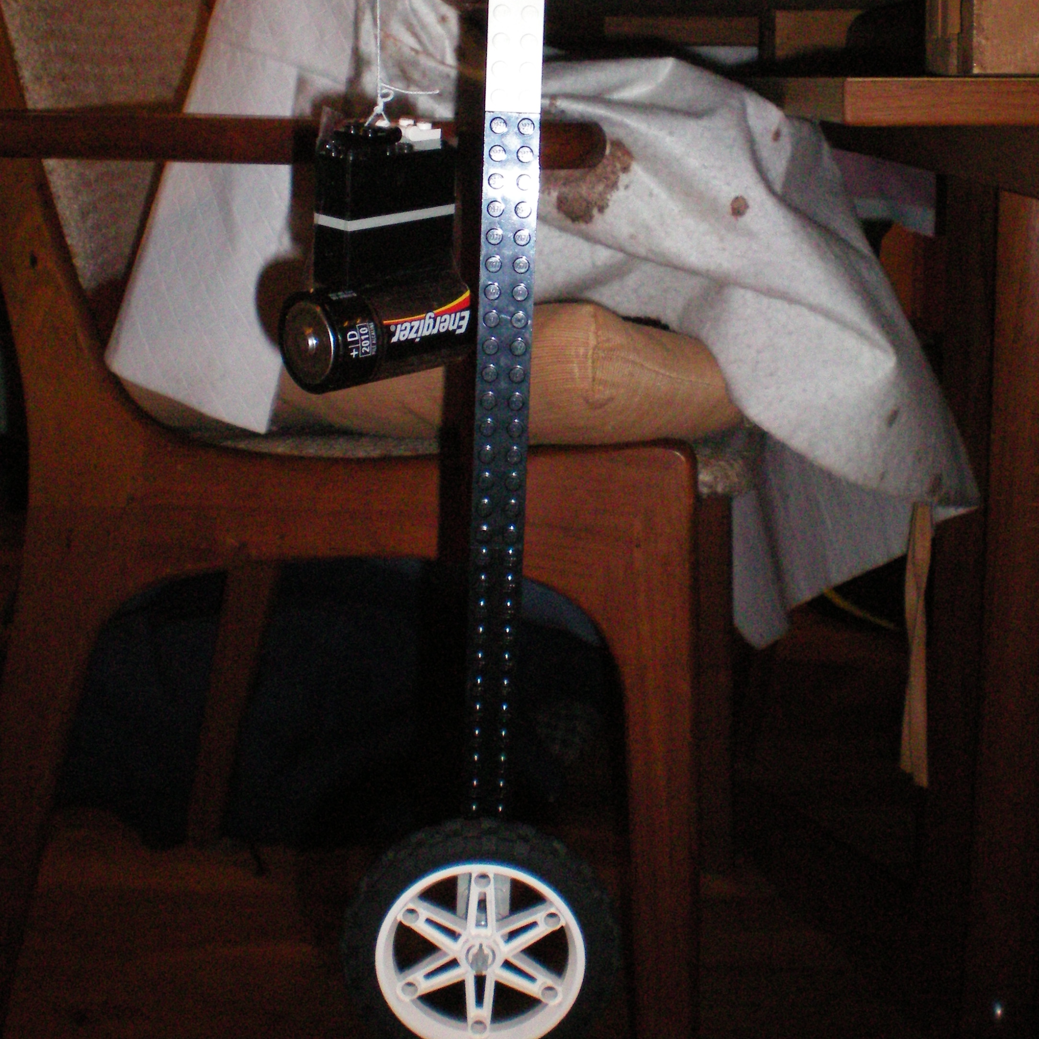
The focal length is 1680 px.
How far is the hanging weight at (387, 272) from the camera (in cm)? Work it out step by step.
Edge pixels: (354, 119), (354, 386)
True size ≈ 8.7 cm
Size in pixels = 386 − 119 = 267 px
Distance = focal length × true size / size in pixels = 1680 × 8.7 / 267 = 54.7 cm
